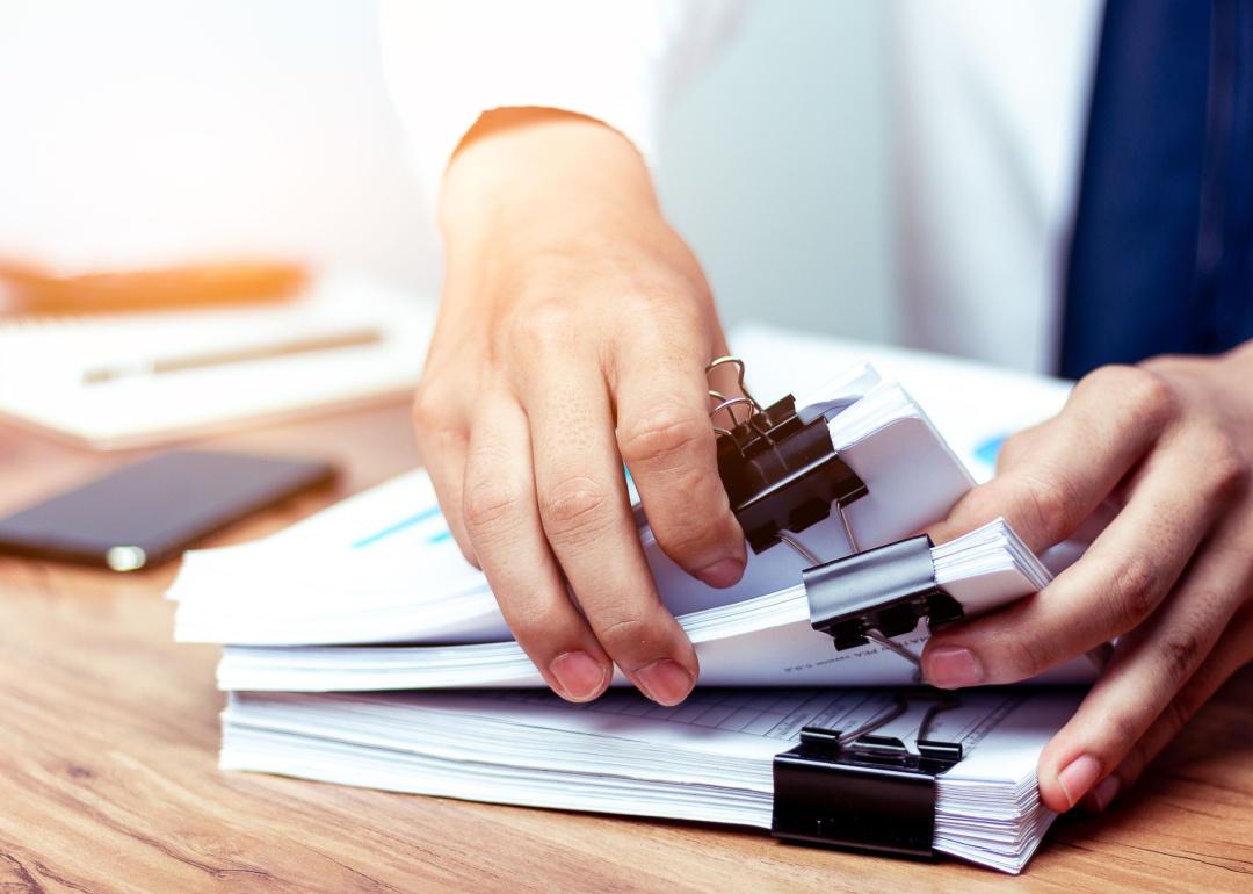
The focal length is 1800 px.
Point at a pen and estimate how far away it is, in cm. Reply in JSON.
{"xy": [233, 357], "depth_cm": 83.7}
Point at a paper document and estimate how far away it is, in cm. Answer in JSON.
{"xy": [646, 751], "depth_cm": 44.0}
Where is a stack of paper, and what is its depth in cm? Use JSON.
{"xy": [514, 741], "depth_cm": 45.4}
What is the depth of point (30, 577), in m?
0.613
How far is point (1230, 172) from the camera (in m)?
0.786
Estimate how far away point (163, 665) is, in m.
0.539
